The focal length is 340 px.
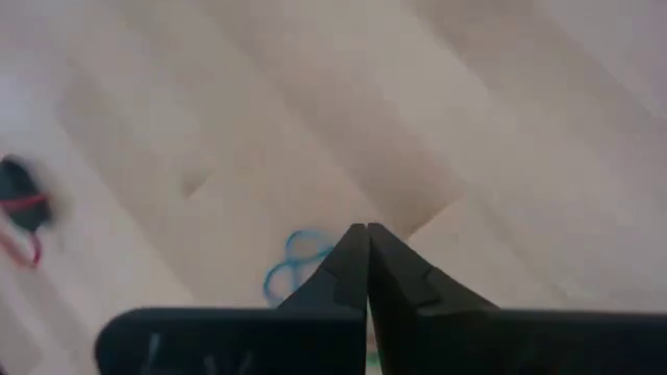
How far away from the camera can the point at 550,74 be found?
0.596 ft

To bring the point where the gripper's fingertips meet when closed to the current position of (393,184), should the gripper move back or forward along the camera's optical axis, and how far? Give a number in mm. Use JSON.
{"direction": "forward", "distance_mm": 94}

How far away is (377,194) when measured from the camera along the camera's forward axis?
20.5 cm

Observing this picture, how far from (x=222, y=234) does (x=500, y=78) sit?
7.79 inches

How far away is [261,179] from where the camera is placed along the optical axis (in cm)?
22.2

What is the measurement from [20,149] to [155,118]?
13.0 centimetres

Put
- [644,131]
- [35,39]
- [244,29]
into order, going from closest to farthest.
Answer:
[644,131] → [244,29] → [35,39]

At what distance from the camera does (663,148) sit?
0.17 metres

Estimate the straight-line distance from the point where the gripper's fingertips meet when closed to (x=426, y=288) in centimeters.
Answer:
4.5

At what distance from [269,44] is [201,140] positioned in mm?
79

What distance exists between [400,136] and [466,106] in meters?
0.04

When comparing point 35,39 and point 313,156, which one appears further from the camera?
point 35,39

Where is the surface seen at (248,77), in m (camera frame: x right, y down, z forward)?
(-0.054, -0.071, 0.222)

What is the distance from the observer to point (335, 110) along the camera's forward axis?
209 millimetres

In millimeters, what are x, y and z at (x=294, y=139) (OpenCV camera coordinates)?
(-24, -29, 216)

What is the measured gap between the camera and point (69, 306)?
0.26 metres

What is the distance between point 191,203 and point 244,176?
0.148 feet

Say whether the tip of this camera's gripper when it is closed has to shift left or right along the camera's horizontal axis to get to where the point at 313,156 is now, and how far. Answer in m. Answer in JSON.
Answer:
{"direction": "left", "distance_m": 0.022}

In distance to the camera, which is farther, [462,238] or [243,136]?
[243,136]

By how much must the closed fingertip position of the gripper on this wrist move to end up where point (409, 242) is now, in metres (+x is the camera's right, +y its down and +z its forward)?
(0.036, 0.016, 0.093)

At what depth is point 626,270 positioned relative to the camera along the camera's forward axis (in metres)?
0.18

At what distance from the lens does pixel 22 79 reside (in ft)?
0.87

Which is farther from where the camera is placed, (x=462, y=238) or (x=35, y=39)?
(x=35, y=39)

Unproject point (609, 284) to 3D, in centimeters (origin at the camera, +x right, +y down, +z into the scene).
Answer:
(14.9, 5.4, 17.9)

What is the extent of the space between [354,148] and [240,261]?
4.26 inches

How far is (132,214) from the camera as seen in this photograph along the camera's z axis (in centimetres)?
24.6

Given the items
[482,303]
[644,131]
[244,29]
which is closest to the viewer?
[482,303]
